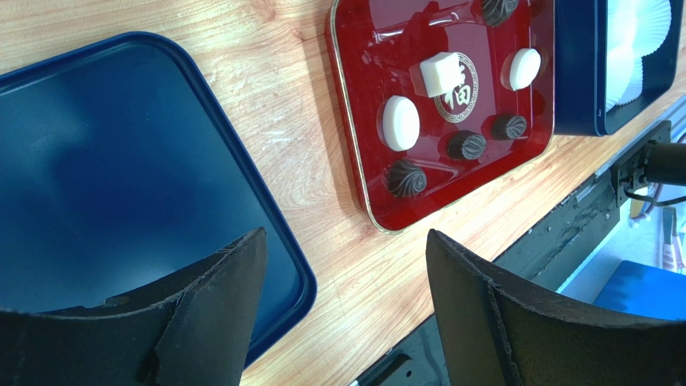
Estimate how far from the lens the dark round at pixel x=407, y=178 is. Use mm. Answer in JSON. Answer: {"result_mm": 254}
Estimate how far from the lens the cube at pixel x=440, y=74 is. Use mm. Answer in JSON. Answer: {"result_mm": 254}
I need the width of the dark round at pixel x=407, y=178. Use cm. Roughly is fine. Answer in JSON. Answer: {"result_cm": 3}
